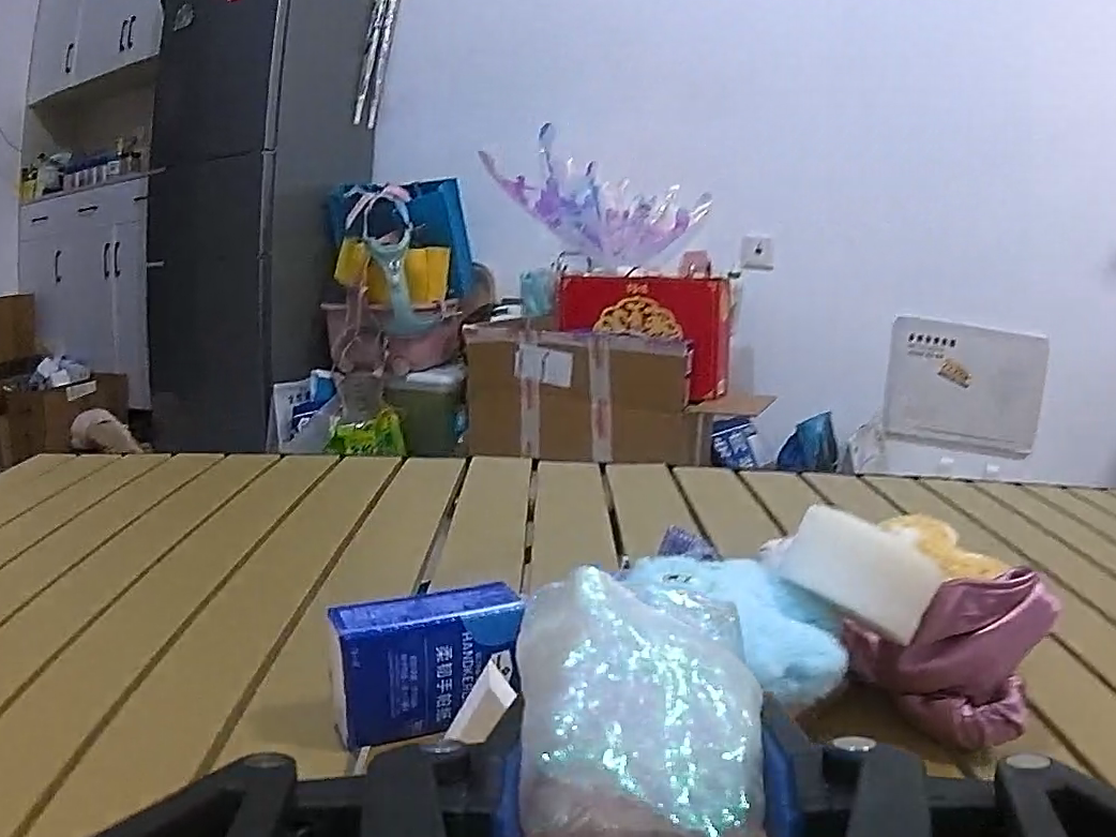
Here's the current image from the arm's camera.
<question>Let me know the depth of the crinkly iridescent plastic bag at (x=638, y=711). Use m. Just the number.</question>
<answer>0.128</answer>
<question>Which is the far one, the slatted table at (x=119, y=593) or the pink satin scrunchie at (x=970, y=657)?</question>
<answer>slatted table</answer>
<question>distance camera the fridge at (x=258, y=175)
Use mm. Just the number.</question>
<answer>1850</answer>
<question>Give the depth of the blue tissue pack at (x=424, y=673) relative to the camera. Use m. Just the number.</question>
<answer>0.291</answer>
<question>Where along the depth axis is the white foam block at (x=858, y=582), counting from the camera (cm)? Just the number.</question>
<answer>28.6</answer>
